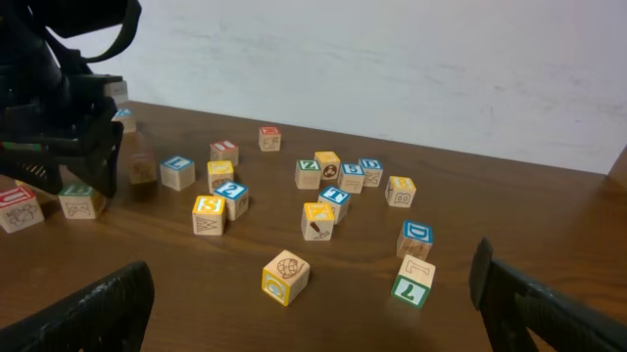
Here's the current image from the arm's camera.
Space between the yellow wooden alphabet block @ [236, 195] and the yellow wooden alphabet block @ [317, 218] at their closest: 67 millimeters
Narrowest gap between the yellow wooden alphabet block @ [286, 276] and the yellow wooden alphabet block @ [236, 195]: 93 millimeters
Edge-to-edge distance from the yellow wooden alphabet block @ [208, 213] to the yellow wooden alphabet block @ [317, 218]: 82 millimeters
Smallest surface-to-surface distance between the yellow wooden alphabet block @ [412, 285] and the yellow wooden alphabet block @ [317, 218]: 80 millimeters
